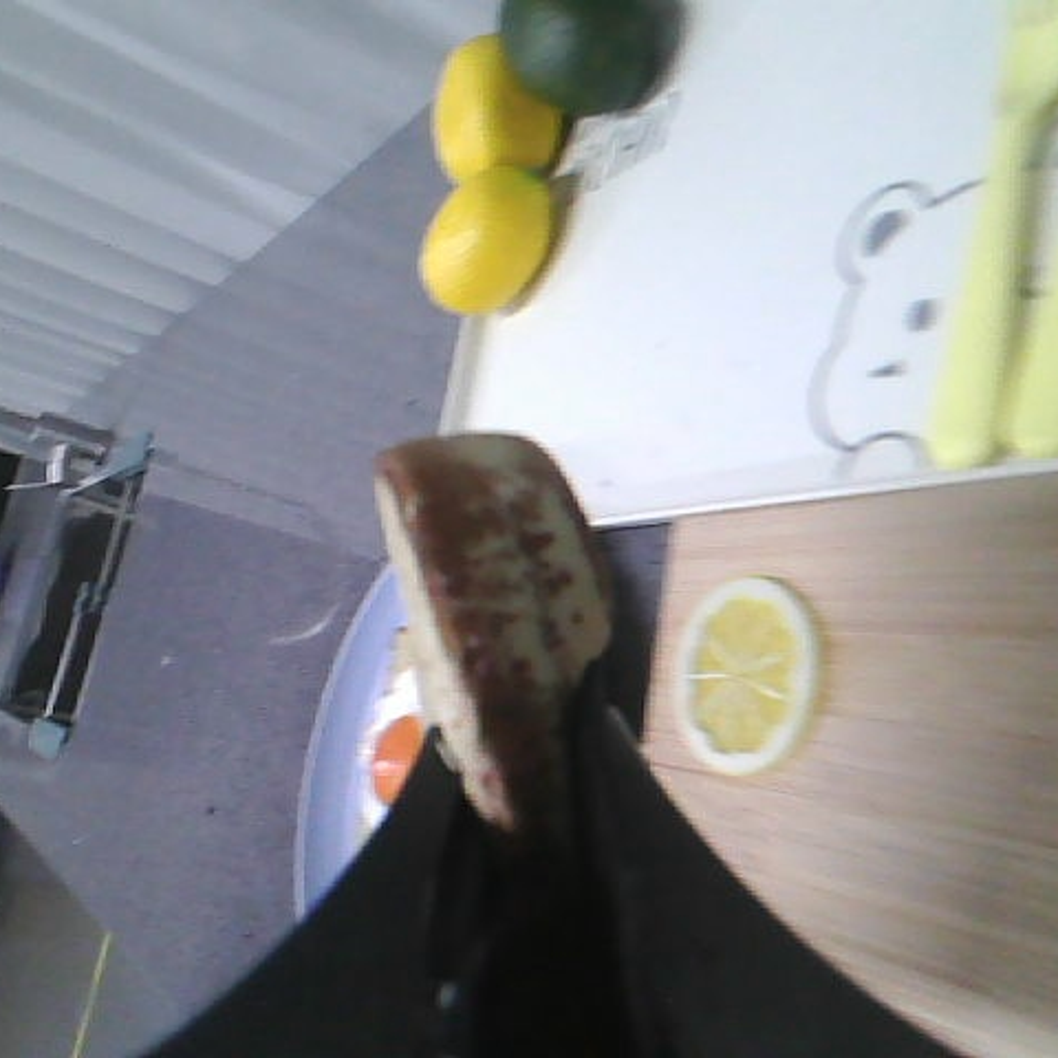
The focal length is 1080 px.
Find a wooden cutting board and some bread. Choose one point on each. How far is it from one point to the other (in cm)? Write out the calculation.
Wooden cutting board: at (986, 827), depth ~ 24.8 cm
Bread: at (505, 589), depth ~ 10.1 cm
Offset in the image plane ~ 12.7 cm
Depth offset = 24.8 - 10.1 = 14.7 cm
Total distance = sqrt(offset in the image plane**2 + depth offset**2) = sqrt(12.7**2 + 14.7**2) = 19.4 cm
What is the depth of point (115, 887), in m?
0.804
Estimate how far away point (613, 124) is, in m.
0.520
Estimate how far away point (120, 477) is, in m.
1.275
